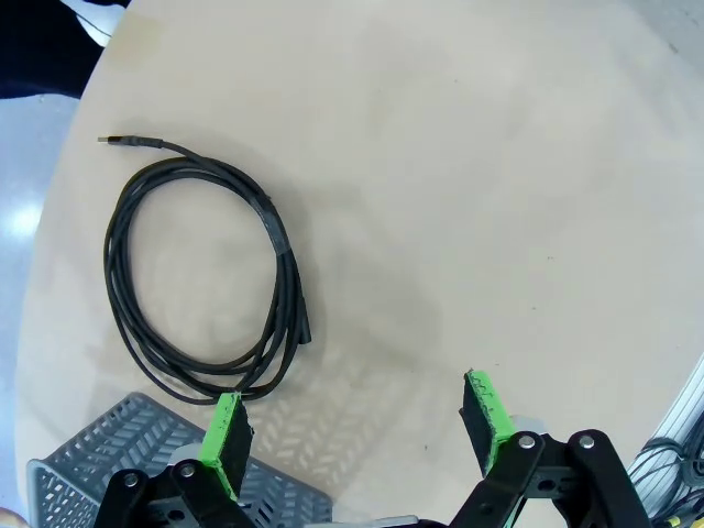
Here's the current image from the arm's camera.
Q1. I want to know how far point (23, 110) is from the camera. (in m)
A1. around 1.031 m

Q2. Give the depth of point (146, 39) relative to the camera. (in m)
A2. around 0.230 m

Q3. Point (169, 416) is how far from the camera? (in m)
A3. around 0.282 m

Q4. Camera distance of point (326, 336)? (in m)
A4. around 0.271 m

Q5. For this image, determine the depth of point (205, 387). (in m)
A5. around 0.271 m

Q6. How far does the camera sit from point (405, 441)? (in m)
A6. around 0.288 m

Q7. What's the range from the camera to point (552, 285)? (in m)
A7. around 0.260 m

